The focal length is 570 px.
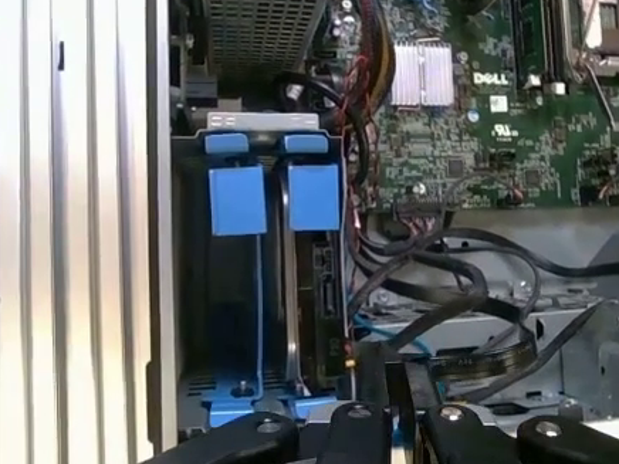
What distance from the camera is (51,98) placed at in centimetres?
36.4

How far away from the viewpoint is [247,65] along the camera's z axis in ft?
1.039

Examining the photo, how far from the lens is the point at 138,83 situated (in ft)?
1.228

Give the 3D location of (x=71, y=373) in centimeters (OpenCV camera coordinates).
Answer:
(-14.6, 8.7, 35.8)

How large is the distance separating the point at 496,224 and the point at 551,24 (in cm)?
15.3

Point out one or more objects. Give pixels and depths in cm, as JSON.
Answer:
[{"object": "disk", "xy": [314, 271], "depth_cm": 22.9}]

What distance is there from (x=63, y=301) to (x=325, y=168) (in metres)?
0.219

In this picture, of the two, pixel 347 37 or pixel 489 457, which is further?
pixel 347 37

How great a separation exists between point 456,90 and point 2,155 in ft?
0.977

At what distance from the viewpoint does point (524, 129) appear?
39.1 centimetres

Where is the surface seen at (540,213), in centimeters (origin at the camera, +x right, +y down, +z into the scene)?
(16.9, -1.4, 40.2)

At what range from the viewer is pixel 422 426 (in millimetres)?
110

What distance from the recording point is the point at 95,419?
14.13 inches

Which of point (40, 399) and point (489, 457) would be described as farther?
point (40, 399)

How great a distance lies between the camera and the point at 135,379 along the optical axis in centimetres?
36.4

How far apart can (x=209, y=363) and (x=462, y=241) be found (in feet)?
0.635

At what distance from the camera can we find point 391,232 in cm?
37.4
